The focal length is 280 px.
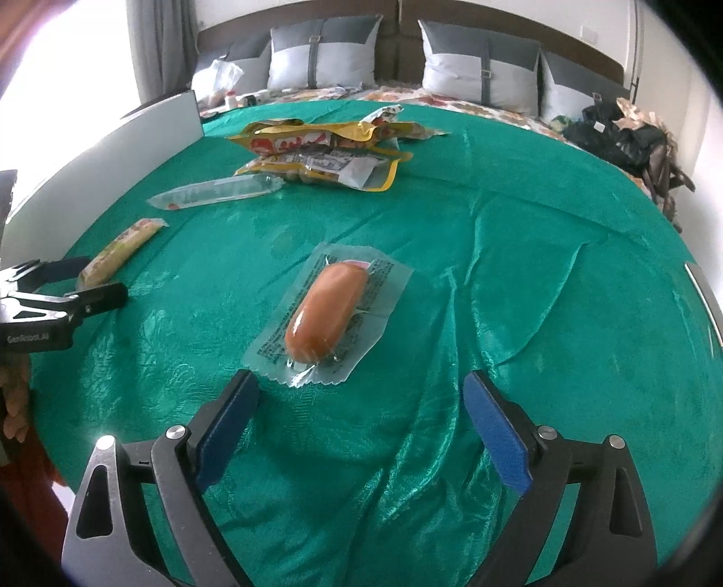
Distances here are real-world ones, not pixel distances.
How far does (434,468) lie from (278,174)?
0.233 metres

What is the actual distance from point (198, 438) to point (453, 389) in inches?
3.94

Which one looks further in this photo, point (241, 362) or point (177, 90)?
point (177, 90)

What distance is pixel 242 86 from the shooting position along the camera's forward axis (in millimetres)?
1016

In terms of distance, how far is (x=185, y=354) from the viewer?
12.3 centimetres

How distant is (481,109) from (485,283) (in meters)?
1.083

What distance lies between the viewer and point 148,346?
125mm

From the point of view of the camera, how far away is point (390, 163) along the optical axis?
0.212 metres

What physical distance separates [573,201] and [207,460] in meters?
0.366

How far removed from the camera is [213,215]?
0.206 metres

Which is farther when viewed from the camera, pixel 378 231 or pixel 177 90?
pixel 177 90

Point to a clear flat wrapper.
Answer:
[326,310]

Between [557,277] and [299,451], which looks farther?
[557,277]

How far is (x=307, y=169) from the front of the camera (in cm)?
20.9

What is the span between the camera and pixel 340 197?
0.695ft

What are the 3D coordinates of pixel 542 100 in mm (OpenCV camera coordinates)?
(850, -914, 822)

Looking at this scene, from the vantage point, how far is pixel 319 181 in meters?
0.218

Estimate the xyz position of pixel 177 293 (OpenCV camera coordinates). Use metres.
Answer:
(-0.115, -0.003, 0.151)
